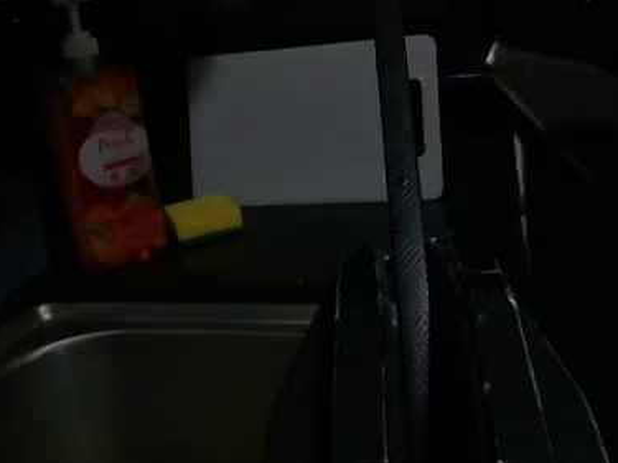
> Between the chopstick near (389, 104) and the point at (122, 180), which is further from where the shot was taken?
point at (122, 180)
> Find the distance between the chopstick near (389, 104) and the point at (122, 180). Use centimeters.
57.7
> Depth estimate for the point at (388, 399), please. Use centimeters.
7.3
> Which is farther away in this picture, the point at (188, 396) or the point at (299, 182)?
point at (299, 182)
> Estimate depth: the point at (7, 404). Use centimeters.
58.5
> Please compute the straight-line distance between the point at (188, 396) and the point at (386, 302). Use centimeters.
56.9
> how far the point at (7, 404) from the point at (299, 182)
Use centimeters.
37.9
